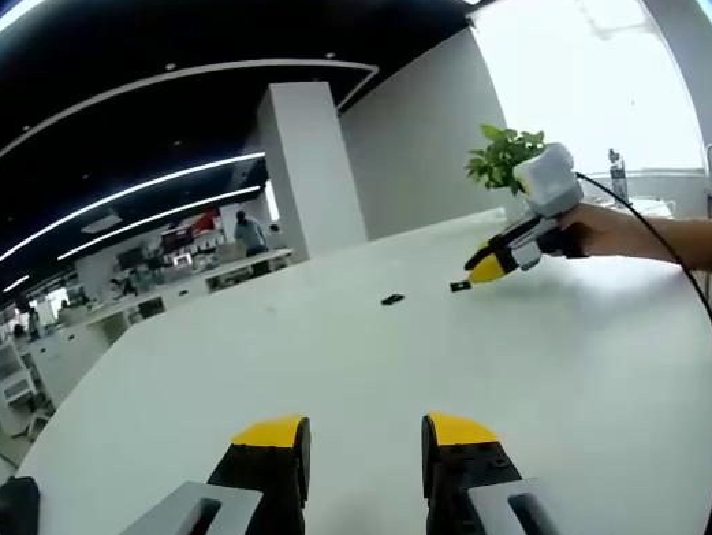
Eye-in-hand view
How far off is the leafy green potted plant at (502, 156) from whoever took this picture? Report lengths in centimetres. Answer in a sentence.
It's about 87.5 cm away.
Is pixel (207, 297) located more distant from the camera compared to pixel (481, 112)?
no
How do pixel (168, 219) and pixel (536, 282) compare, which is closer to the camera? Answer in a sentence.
I'd say pixel (536, 282).
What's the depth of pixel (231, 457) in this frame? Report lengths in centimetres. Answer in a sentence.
I'd say 6.9 cm.
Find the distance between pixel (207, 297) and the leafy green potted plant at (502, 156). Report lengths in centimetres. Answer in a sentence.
That's roughly 113.4 cm.
